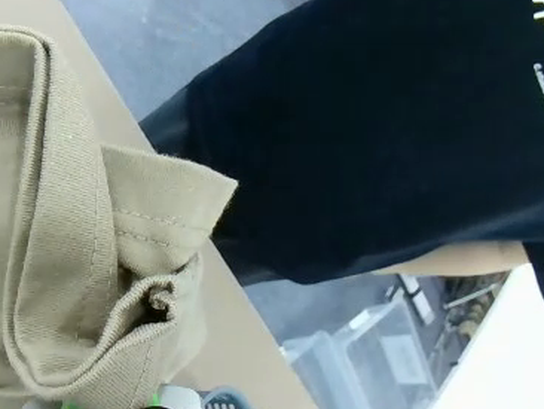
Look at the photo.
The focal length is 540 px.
> From the camera's viewpoint, is the point at column 437, row 195 closer in than the point at column 430, row 381? Yes or no?
Yes
> In terms of depth, which comes first from the camera: the point at column 418, row 323 or the point at column 104, row 103?
point at column 104, row 103
> Report the depth value at the point at column 238, row 124. Report lengths in inches.
25.1
